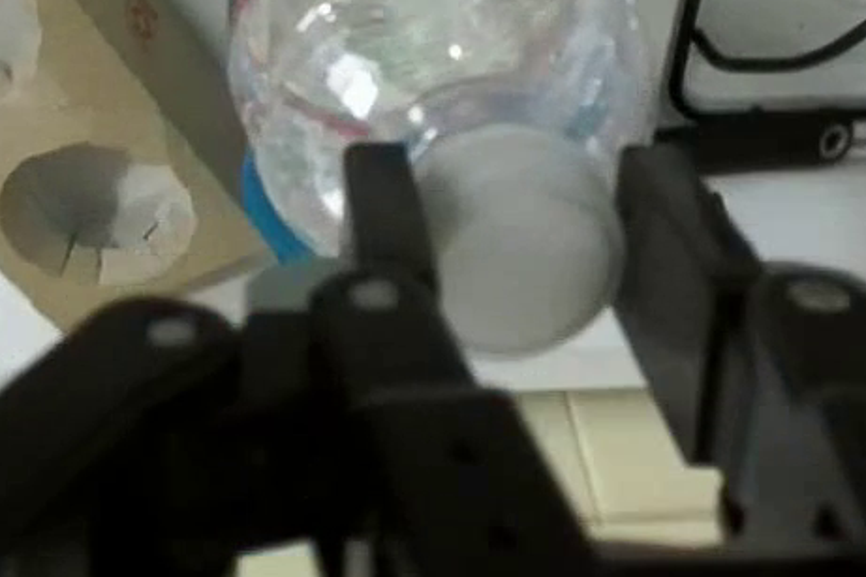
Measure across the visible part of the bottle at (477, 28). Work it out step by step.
Real span ≈ 6.2 cm
Endpoints: (230, 38), (637, 22)
Span in pixels = √((637 - 230)² + (38 - 22)²) = 407 px
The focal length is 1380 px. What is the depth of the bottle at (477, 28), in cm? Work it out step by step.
Depth = focal length · real span / span in pixels = 1380 · 6.2 / 407 = 21.0 cm
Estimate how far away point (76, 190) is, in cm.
64.2
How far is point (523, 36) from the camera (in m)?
0.193
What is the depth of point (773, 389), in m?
0.117
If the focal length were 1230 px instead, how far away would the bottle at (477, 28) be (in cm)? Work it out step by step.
Depth = focal length · real span / span in pixels = 1230 · 6.2 / 407 = 18.7 cm
